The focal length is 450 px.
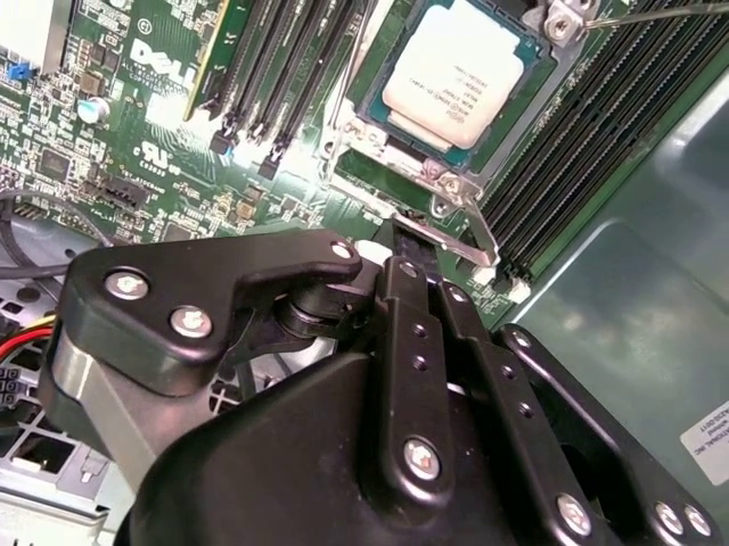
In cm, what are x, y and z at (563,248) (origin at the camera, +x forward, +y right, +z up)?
(21.1, 9.4, 1.0)

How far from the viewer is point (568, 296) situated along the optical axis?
7.94 inches

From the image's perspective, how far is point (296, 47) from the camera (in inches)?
6.63

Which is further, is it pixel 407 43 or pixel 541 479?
pixel 407 43

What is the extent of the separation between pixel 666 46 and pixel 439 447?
18.0 centimetres

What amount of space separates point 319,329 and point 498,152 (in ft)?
0.398

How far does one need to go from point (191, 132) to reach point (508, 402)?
16.5cm

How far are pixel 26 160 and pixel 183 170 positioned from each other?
0.069m

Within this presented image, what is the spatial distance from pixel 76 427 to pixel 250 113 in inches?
5.33

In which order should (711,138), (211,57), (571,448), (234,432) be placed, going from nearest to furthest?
(234,432), (571,448), (211,57), (711,138)

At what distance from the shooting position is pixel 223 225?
0.211 metres

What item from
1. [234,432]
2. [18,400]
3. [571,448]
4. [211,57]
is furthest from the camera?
[18,400]

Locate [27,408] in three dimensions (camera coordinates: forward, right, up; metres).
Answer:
(0.202, -0.152, -0.063)

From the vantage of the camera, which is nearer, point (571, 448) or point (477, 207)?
point (571, 448)

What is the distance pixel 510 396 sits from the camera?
87 millimetres

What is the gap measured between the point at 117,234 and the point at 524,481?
0.683 feet

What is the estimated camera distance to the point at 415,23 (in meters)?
0.161

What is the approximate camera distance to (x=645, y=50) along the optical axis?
0.552ft

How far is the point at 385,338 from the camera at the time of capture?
0.090 m

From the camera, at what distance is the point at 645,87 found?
17.4cm

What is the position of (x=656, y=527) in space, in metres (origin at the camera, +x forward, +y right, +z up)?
(0.077, 0.051, -0.045)

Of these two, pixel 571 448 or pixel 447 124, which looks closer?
pixel 571 448

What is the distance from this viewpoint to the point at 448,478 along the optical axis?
0.209 feet
